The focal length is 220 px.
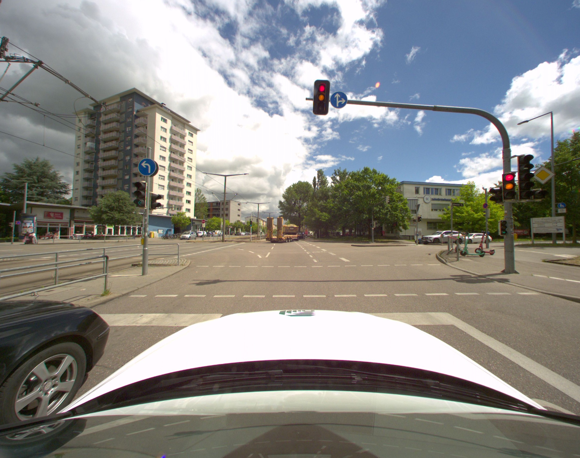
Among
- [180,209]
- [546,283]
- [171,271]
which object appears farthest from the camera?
[180,209]

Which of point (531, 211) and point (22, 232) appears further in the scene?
point (531, 211)

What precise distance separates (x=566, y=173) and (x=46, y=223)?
229 ft

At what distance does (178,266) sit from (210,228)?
6207 centimetres

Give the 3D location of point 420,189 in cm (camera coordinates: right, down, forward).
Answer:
(2343, -690, 4009)

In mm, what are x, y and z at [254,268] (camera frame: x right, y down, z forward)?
(-1566, 1616, 8620)

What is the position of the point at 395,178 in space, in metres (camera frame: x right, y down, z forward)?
(16.29, -7.74, 34.83)

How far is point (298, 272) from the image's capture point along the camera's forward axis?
788 cm

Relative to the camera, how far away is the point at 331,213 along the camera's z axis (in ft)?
137

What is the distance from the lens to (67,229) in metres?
41.4

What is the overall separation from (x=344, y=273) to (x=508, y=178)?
581 centimetres

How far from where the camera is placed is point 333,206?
43.1 meters

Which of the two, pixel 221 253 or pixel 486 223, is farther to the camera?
pixel 486 223

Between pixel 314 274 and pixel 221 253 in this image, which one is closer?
pixel 314 274

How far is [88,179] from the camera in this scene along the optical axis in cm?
6759

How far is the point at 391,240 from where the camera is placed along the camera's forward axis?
1455 inches

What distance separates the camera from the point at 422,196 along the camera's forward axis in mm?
40020

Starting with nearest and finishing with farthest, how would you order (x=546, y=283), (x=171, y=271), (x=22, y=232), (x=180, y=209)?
(x=546, y=283)
(x=171, y=271)
(x=22, y=232)
(x=180, y=209)

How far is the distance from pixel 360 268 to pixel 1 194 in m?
10.1

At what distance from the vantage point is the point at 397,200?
37.3 meters

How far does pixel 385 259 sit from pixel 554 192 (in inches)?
653

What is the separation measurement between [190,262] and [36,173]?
71.4 meters

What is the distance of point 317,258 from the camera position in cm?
1178
